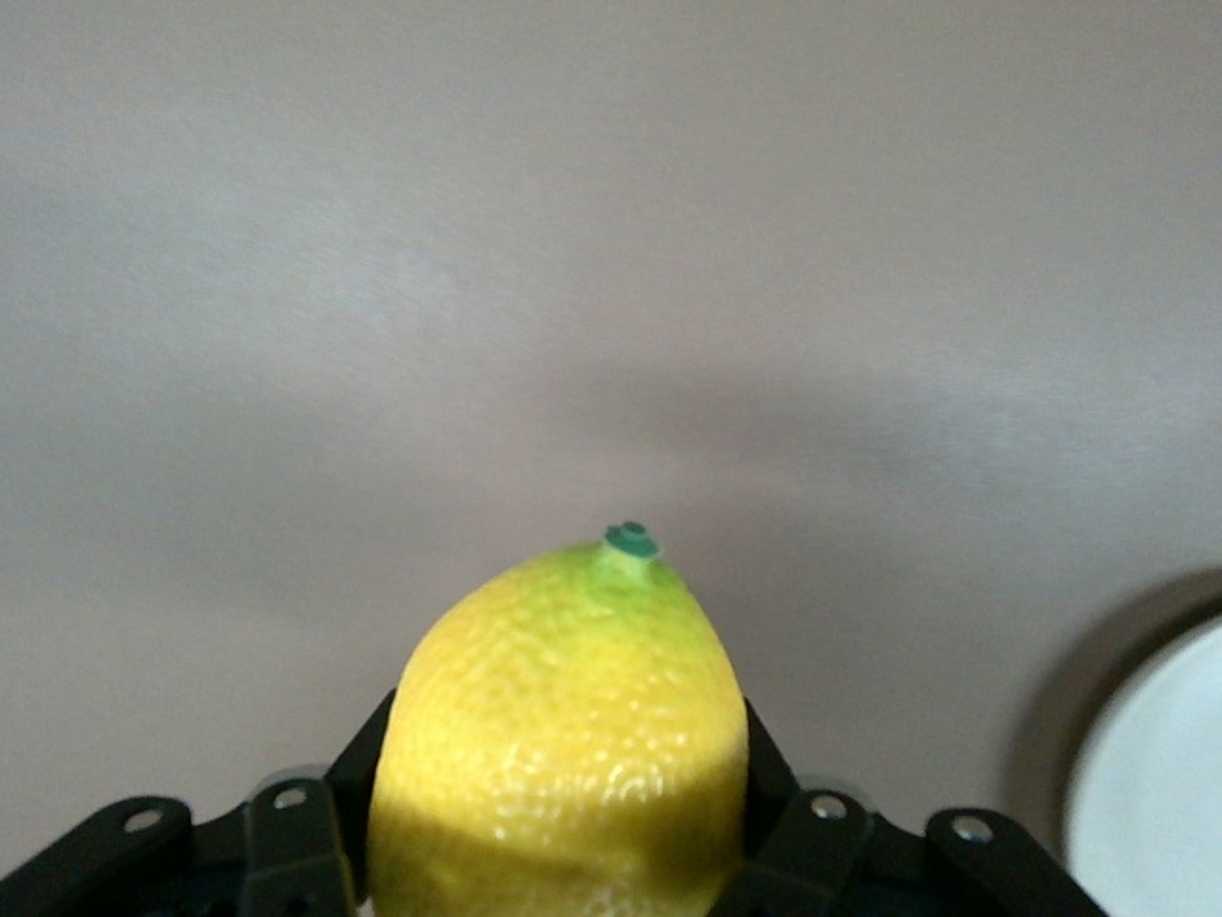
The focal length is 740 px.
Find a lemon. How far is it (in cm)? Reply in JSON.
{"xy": [562, 778], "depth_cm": 9.7}
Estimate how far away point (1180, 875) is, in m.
0.314
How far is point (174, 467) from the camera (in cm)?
28.1
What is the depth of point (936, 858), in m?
0.101
